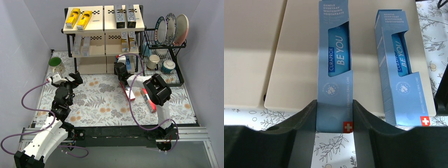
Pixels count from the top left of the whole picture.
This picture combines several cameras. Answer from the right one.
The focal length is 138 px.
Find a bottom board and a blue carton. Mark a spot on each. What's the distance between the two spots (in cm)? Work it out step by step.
Bottom board: at (297, 52), depth ≈ 20.9 cm
Blue carton: at (335, 63), depth ≈ 14.5 cm
Difference in the image plane ≈ 6.3 cm
Depth difference = 20.9 − 14.5 = 6.4 cm
Total distance = √(difference in the image plane² + depth difference²) = √(6.3² + 6.4²) = 9.0 cm
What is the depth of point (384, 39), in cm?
18.0
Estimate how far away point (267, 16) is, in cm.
23.0
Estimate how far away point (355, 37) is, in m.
0.218
